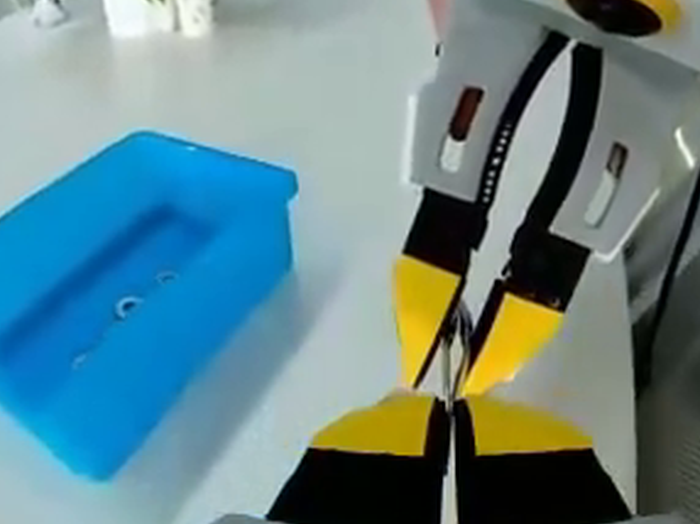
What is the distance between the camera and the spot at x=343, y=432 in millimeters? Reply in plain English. Close to 98 mm.
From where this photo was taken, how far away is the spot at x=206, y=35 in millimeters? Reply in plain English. I'd estimate 614 mm.
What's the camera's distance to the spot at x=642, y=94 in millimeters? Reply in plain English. Close to 125 mm.
